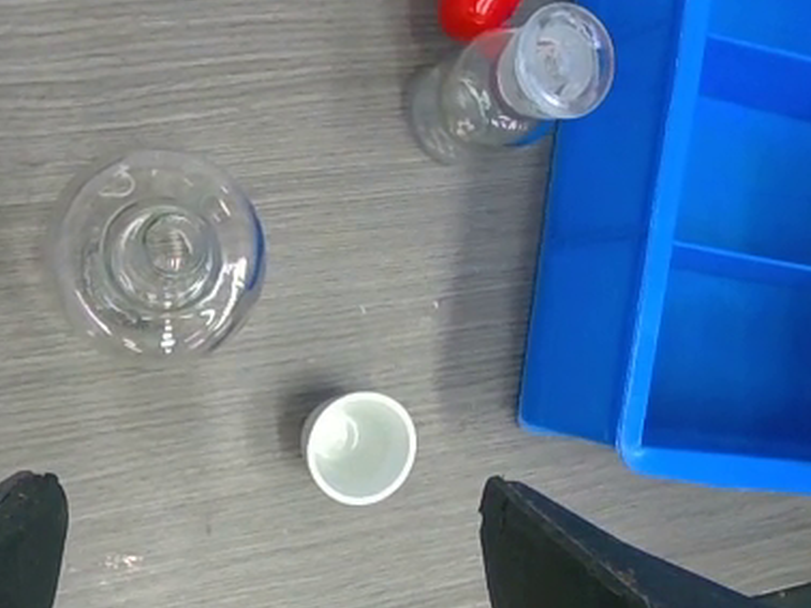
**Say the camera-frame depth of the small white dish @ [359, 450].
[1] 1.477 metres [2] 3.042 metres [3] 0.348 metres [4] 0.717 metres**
[3]

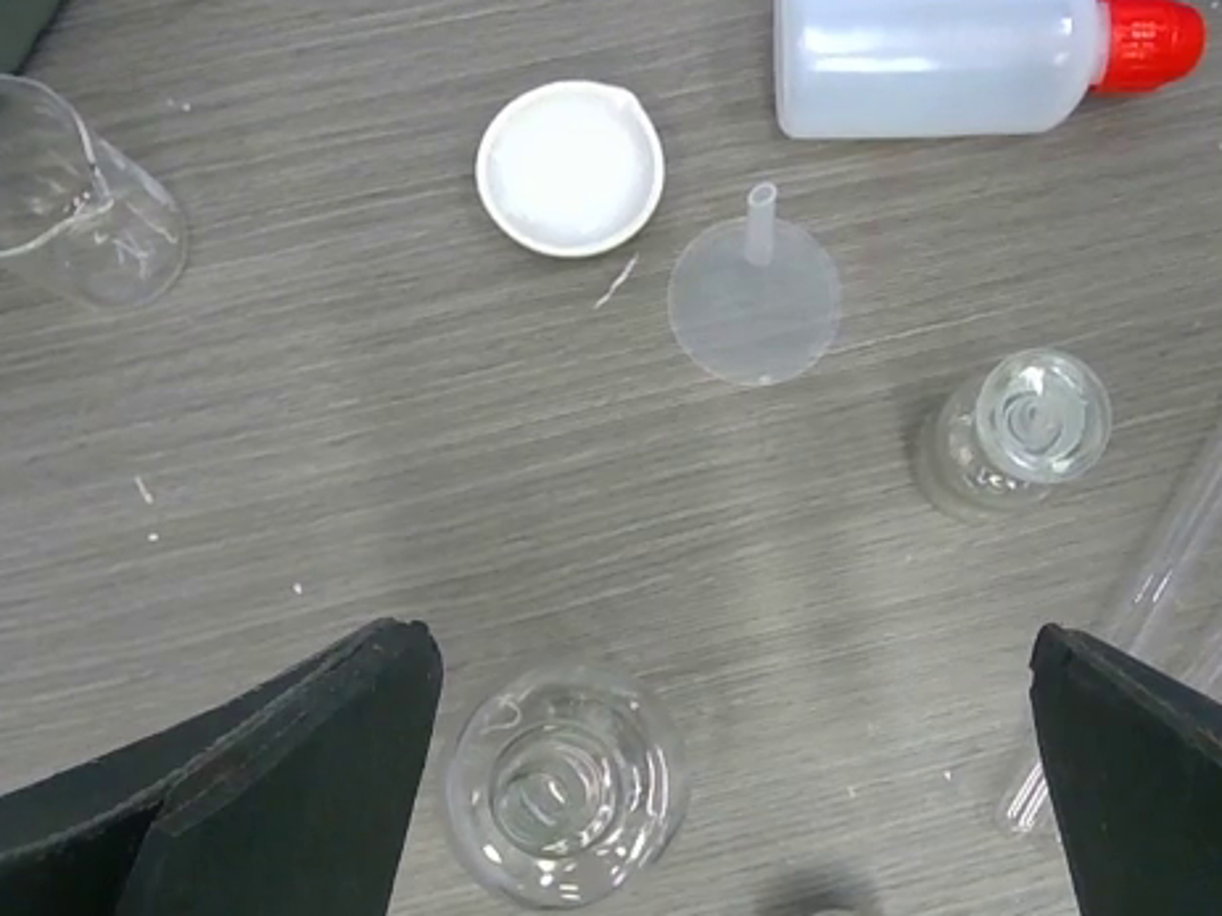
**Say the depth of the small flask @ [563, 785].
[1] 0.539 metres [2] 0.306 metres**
[2]

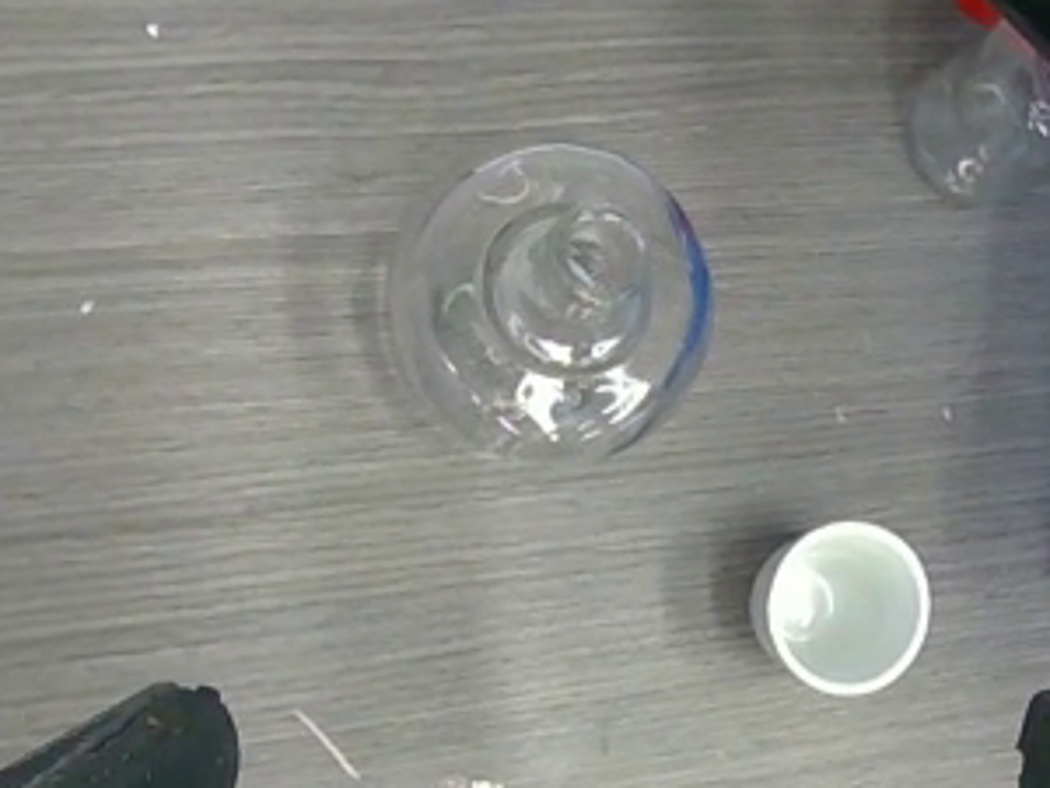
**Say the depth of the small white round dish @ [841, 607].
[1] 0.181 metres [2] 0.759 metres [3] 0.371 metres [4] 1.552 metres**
[3]

